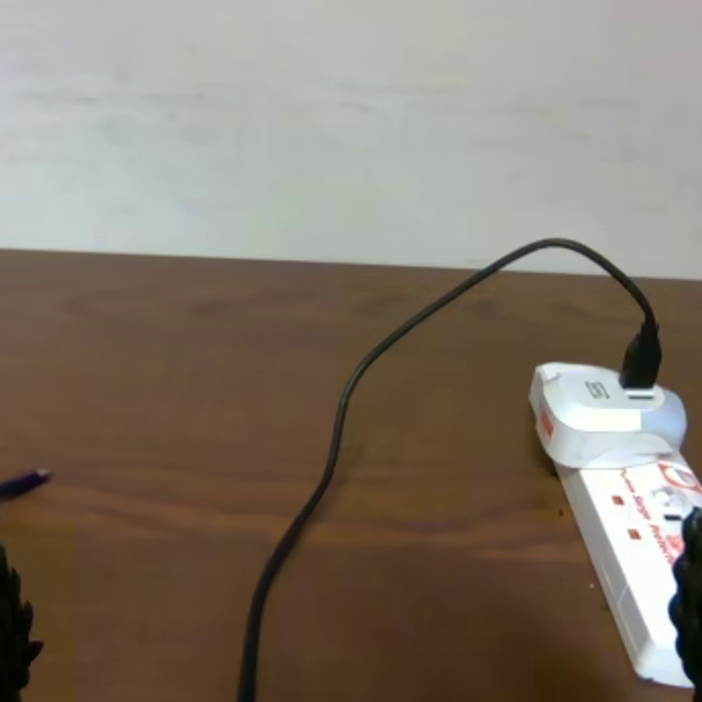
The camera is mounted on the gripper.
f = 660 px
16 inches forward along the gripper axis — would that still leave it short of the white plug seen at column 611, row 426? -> No.
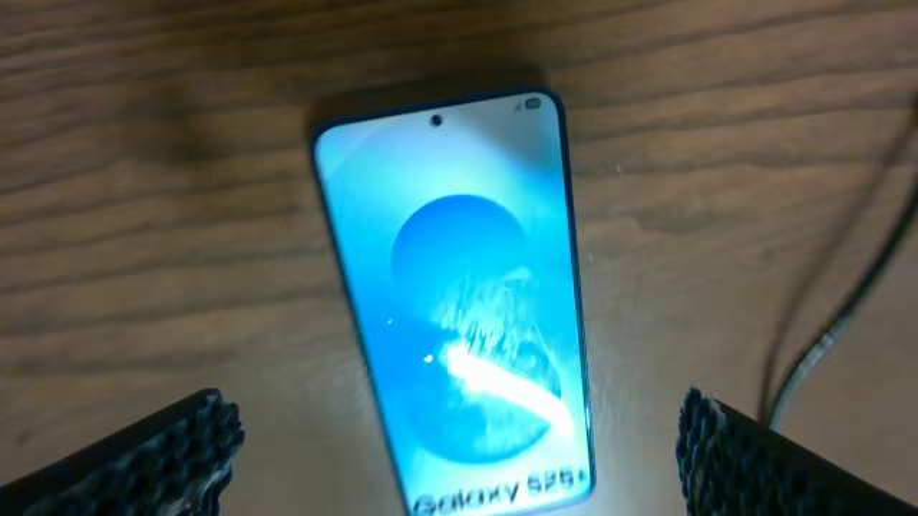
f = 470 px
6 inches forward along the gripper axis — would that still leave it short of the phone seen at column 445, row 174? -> No.
